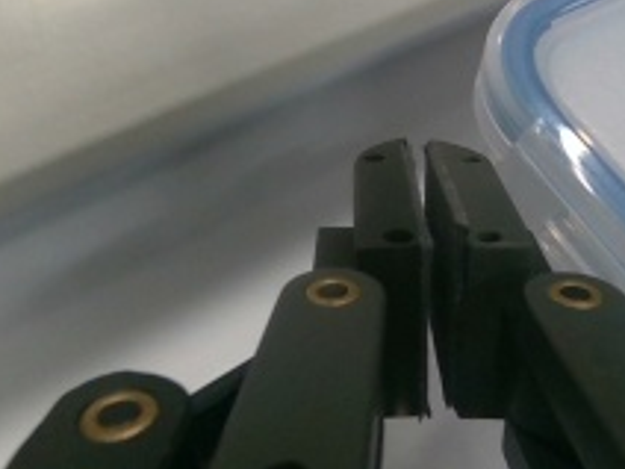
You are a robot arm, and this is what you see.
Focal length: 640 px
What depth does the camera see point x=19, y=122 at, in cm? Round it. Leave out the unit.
14

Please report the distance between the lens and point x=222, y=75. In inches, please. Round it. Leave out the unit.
6

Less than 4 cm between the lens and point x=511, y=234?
Nope.

